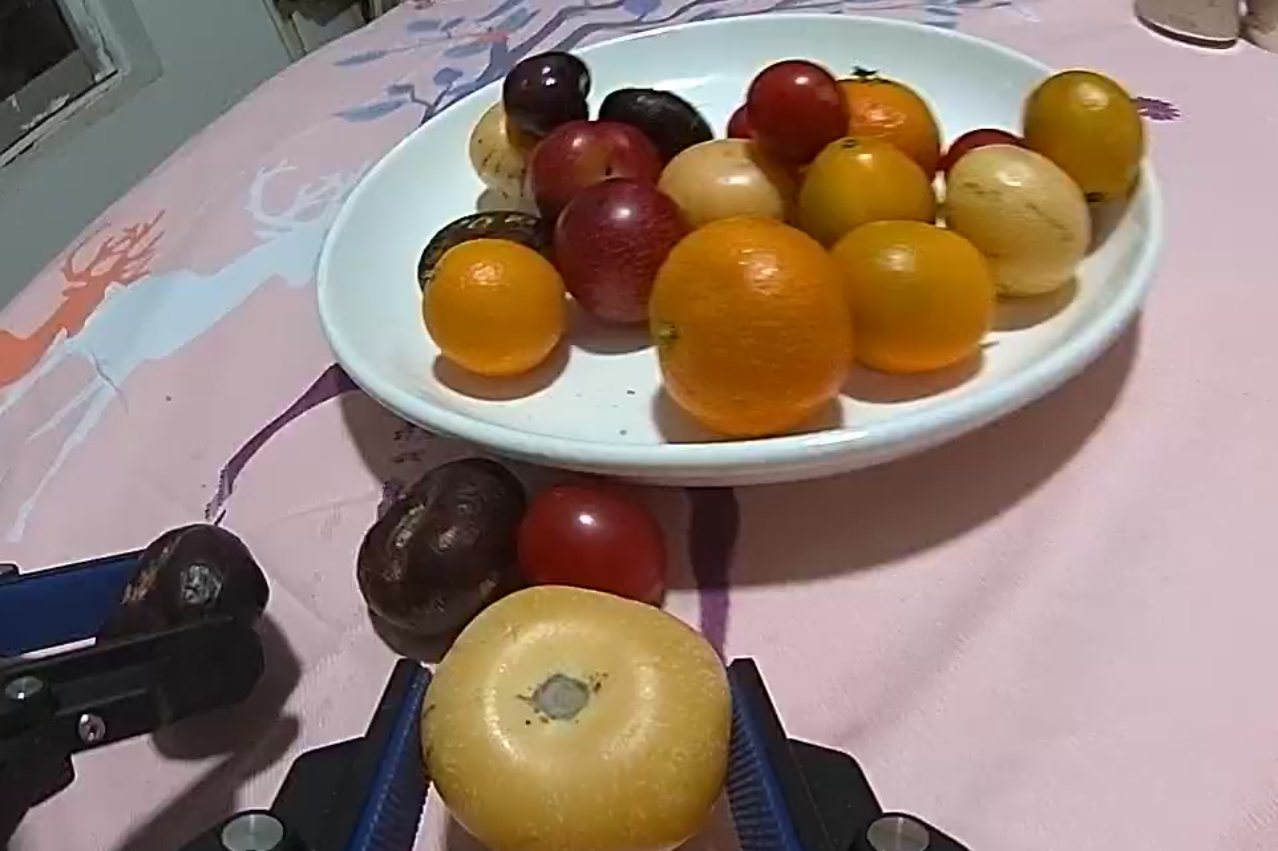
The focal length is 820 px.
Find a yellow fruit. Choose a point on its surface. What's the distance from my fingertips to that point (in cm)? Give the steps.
Where the fingertips would meet: at (586, 700), depth ≈ 12.9 cm
Yellow fruit: at (579, 746), depth ≈ 9.7 cm
Ahead = object depth − fingertip depth = 9.7 − 12.9 = -3.2 cm
Right of the fingertips ≈ -0.1 cm
Down from the fingertips ≈ -0.3 cm
Straight-line distance = √(ahead² + right² + down²) = √((-3.2)² + (-0.1)² + (-0.3)²) = 3.2 cm
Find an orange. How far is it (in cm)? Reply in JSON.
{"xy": [751, 340], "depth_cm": 15.7}
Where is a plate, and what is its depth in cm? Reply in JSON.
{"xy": [363, 313], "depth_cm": 22.8}
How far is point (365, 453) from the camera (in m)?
0.228
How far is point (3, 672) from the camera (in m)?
0.112
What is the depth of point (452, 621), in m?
0.164
